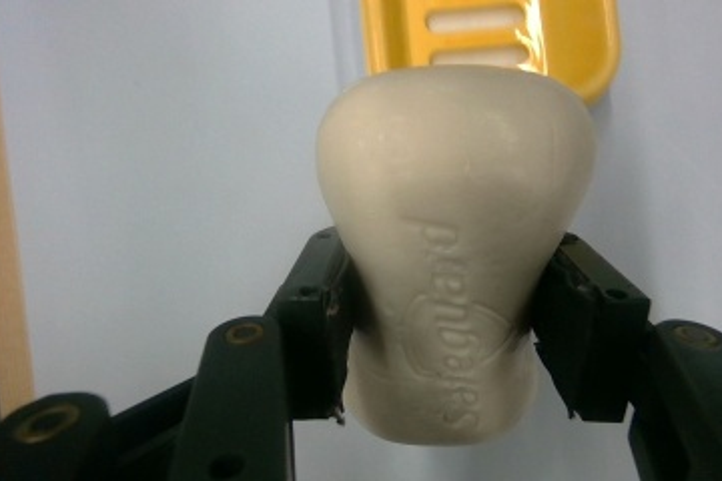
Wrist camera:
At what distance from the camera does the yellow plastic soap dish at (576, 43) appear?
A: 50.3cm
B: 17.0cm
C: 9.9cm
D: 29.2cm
B
